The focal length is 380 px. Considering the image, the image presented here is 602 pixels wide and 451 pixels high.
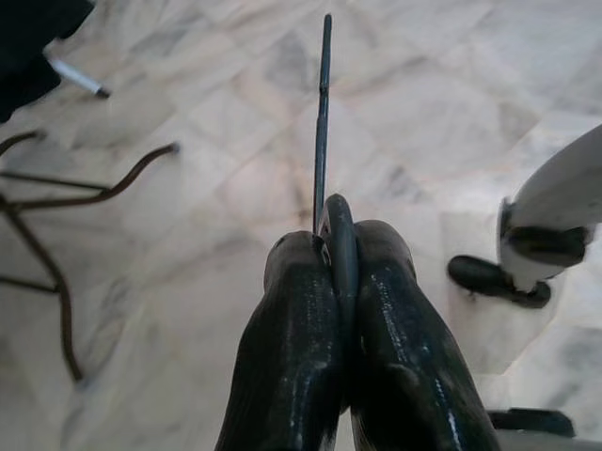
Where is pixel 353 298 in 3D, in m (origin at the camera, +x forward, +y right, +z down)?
(0.066, 0.008, 0.013)

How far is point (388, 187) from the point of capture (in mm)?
903

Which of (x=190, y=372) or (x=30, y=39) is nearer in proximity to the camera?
(x=30, y=39)

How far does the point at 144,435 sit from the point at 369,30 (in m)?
1.167

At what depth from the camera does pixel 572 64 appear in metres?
0.922

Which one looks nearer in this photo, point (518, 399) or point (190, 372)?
point (518, 399)

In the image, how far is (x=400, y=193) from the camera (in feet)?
2.930

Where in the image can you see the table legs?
[57, 203]

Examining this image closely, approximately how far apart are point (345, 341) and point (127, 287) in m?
0.992

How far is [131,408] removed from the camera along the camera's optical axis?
0.849 m

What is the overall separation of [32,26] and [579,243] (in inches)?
23.40

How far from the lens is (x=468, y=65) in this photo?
3.177 ft

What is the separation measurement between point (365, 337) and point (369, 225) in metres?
0.032

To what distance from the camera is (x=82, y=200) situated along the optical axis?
3.397 feet

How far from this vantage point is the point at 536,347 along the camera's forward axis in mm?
724

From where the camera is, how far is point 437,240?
840 mm

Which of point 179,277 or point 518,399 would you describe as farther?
point 179,277

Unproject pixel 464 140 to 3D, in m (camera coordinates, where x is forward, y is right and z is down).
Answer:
(0.908, 0.383, -0.199)
